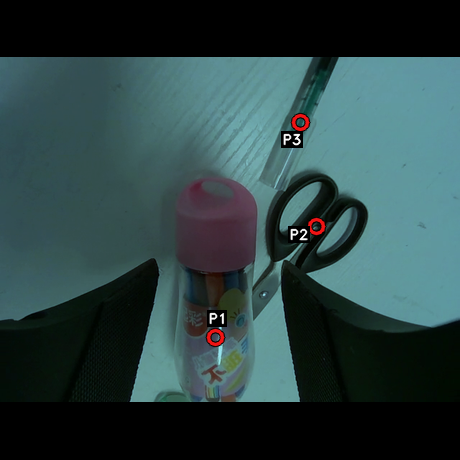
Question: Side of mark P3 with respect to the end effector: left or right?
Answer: Right.

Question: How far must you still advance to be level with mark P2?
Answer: ~37 millimetres.

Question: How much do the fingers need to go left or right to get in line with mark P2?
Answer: 62 millimetres right.

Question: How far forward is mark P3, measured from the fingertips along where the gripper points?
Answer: ~63 millimetres.

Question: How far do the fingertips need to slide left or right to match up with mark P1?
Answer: 1 millimetre left.

